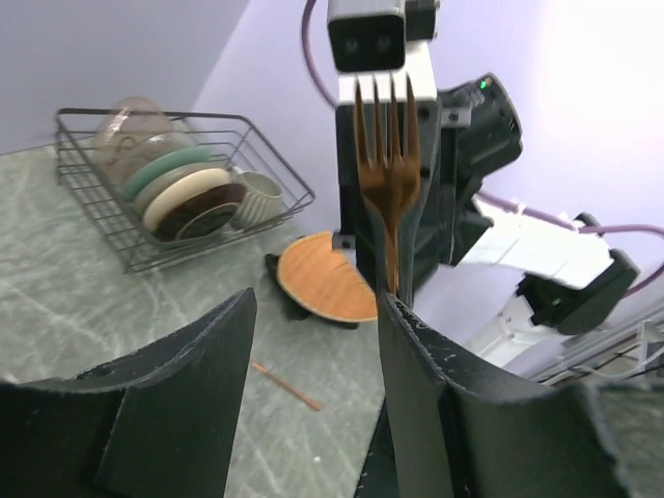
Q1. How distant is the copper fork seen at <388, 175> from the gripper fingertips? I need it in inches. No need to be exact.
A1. 4 in.

